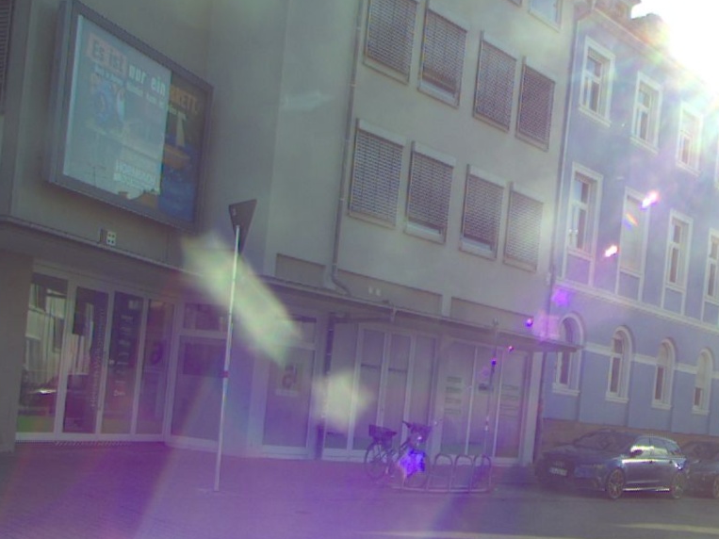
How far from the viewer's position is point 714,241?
3189 centimetres

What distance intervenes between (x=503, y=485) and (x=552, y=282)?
7.35m

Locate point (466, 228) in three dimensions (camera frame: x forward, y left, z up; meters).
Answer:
(22.34, -2.59, 0.92)

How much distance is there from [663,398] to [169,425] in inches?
690

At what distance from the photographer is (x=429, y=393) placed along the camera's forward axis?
21427 mm

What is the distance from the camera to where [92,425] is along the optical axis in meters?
19.3

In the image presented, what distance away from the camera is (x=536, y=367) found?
79.0 ft

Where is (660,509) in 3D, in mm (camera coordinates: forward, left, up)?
(18751, -6377, -4845)

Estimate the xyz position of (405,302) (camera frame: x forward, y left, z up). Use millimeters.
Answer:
(21092, -1067, -742)

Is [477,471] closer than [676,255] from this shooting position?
Yes

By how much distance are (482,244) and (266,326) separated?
9916 mm

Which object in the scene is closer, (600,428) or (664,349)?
(600,428)

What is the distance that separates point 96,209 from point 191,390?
398 cm

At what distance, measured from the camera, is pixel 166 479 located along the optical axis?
1396 centimetres

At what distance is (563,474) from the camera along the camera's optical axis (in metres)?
19.5

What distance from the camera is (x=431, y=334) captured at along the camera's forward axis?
70.6 feet

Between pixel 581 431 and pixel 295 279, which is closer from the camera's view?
pixel 295 279

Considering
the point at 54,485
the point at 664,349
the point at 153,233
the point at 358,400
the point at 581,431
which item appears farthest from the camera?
the point at 664,349

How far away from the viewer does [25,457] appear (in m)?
14.5

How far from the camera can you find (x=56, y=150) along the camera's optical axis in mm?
15184

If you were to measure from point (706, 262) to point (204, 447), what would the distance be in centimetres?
1972

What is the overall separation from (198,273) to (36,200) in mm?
2706

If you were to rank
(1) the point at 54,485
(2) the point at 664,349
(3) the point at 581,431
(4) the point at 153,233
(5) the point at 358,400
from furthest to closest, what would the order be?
(2) the point at 664,349 > (3) the point at 581,431 > (5) the point at 358,400 > (4) the point at 153,233 > (1) the point at 54,485
